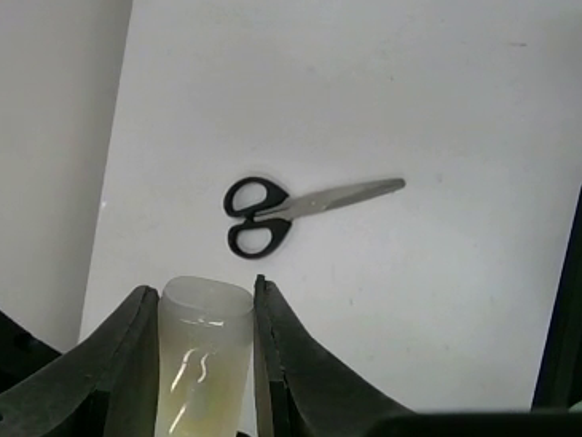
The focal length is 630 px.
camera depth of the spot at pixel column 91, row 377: 8.7 centimetres.
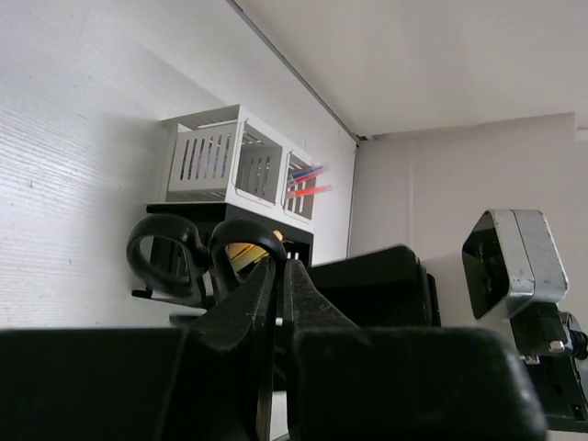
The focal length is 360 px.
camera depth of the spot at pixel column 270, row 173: 44.9 centimetres.
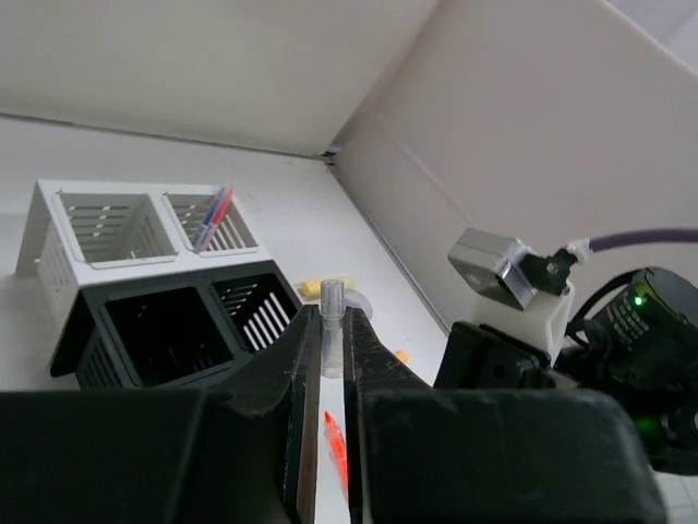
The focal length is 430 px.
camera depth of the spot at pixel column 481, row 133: 80.5 centimetres.
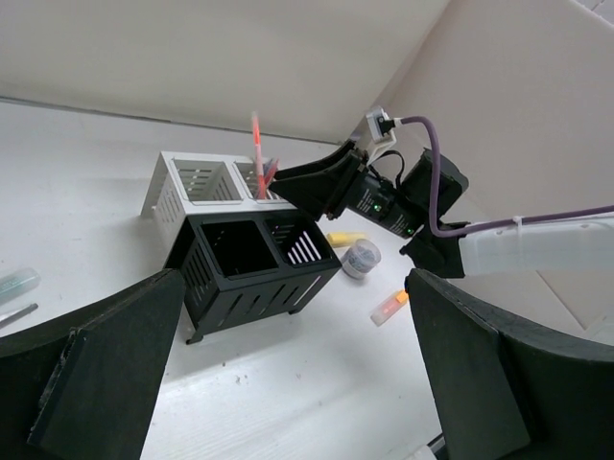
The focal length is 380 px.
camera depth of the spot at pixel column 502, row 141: 82.0 centimetres.
